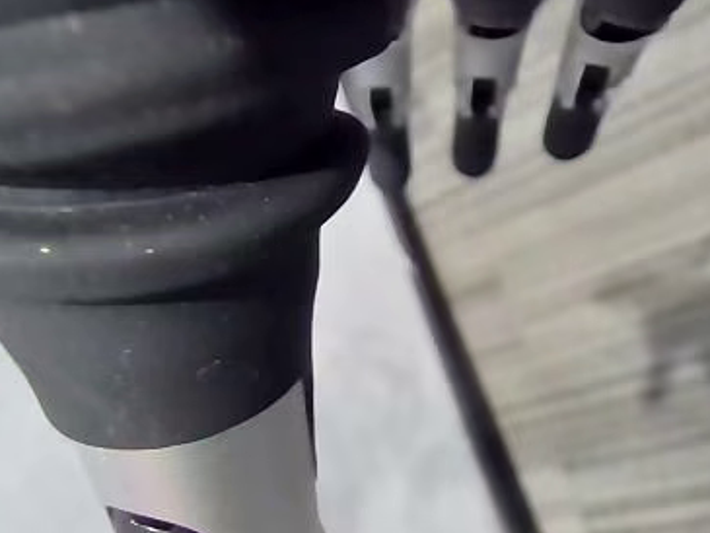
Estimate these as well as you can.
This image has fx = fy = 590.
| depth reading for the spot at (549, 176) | 592mm. |
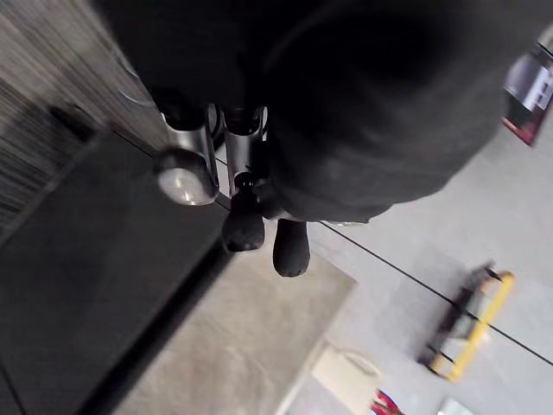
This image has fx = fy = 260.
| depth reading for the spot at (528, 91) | 651mm. |
